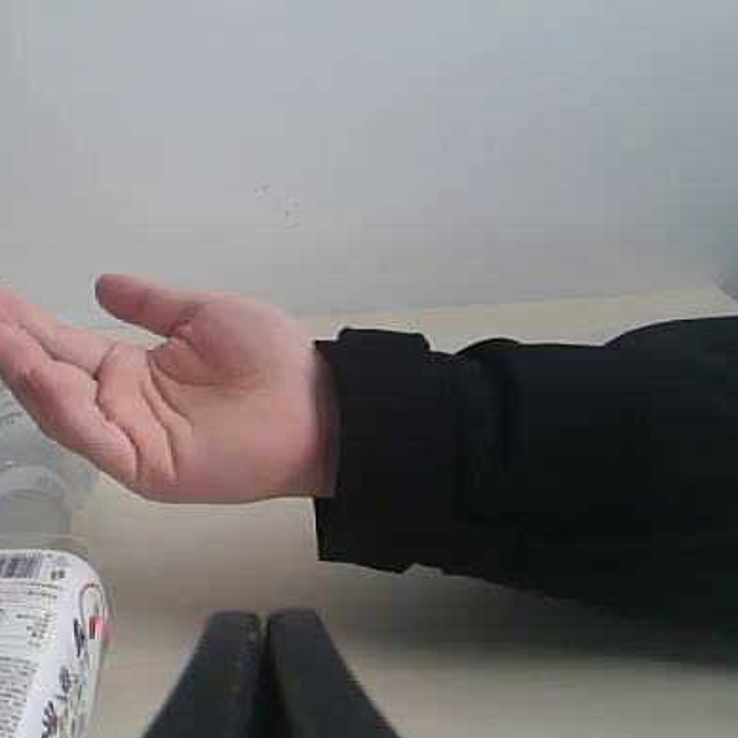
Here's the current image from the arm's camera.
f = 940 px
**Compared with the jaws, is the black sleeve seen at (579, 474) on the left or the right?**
Right.

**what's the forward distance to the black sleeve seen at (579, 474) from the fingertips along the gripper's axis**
0.194 metres.

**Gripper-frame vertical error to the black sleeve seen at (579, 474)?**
0.056 metres down.

